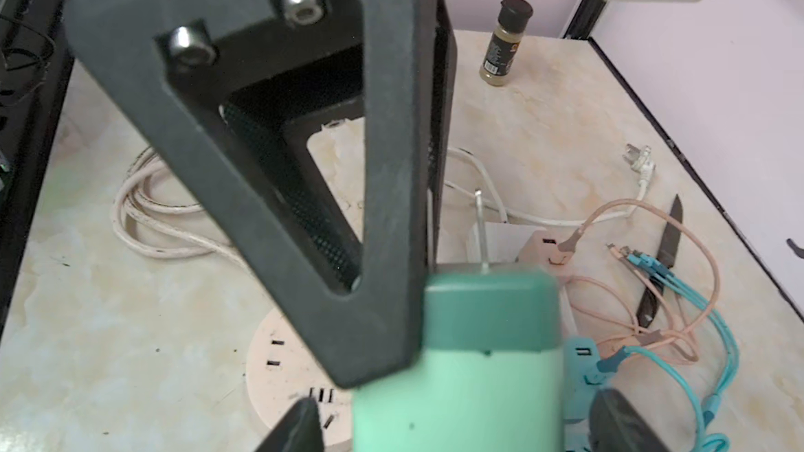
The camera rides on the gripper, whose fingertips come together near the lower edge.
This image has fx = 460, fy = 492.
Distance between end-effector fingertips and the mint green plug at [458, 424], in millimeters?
15 millimeters.
